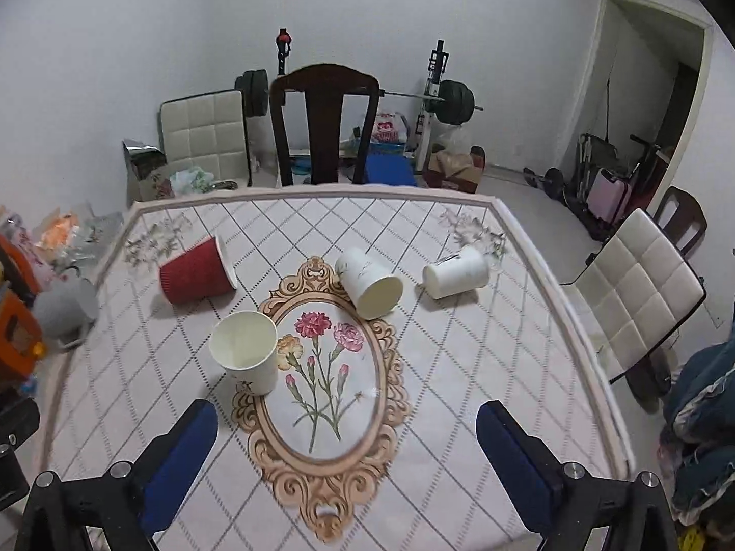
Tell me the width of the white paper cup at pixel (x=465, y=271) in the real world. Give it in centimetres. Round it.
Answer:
6 cm, roughly.
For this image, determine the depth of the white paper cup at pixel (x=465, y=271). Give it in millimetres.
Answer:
About 442 mm.
